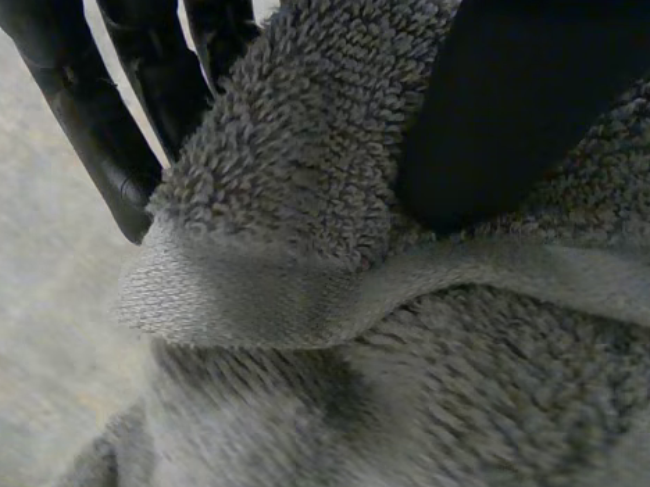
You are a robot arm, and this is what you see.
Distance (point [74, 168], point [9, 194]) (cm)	5.4
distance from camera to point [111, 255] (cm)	45.0
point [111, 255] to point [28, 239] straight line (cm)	6.6
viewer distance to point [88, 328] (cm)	44.6
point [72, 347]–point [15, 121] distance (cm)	18.9
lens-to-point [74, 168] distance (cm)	43.7
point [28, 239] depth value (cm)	42.6
